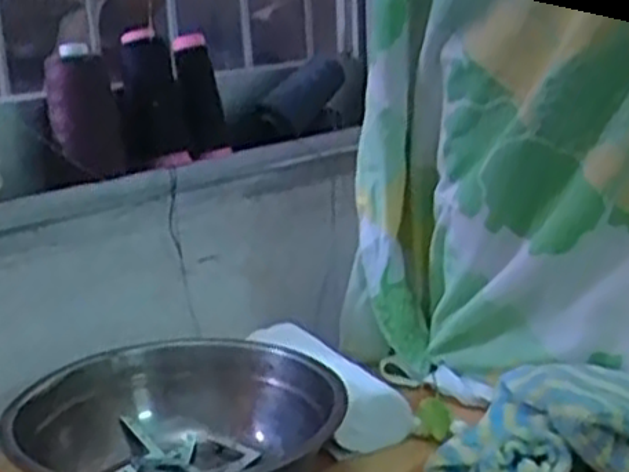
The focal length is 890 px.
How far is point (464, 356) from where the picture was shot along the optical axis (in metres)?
0.72

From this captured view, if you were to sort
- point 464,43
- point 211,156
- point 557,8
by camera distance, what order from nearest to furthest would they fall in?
point 557,8 < point 464,43 < point 211,156

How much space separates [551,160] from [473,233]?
0.302ft

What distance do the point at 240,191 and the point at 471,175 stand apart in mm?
262

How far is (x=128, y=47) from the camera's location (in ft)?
2.54

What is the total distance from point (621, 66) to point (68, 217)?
1.409ft

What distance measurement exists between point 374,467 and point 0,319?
0.30 metres

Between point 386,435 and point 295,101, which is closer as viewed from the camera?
point 386,435

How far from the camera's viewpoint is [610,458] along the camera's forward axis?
55.7cm

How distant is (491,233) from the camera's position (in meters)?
0.66

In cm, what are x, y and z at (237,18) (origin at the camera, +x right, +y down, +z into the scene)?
(-10.1, -28.6, 117.1)

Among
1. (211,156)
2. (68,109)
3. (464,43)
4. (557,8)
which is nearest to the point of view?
(557,8)

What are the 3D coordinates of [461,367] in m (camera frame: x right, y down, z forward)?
(0.119, 0.107, 0.725)

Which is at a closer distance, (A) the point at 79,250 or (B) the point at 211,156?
(A) the point at 79,250

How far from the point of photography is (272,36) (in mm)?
1258

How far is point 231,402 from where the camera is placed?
2.149ft

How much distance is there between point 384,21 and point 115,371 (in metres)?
0.33

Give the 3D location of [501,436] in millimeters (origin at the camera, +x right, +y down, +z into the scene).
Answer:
(120, 129, 576)

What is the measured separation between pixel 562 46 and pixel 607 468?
0.27 metres

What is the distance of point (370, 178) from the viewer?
0.71m

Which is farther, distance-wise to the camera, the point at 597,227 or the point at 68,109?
the point at 68,109

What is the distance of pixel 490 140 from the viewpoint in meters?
0.64

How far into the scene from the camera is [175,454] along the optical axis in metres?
0.64
